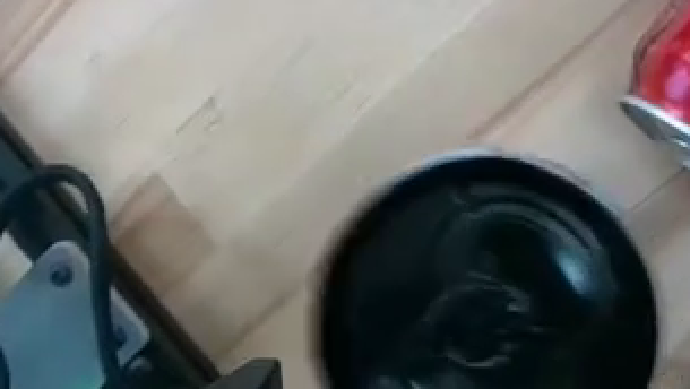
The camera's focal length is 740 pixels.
Seen from the camera, point (675,1) lies at a depth of 21.3cm.
Between point (516,37) and point (677,141), the one lying at greater depth is point (516,37).
Measured in 3D, the distance from point (394,299) to point (455,268) is 2.5cm.
Looking through the camera, point (188,247) is about 28.1cm away.
The picture puts point (455,268) at a depth of 25.5cm.
The picture puts point (394,299) at a depth of 26.2cm.
Taking depth into account, point (675,1) and point (394,184) are 10.7cm apart.
The z-distance from the camera to point (394,184) is 26.3cm.
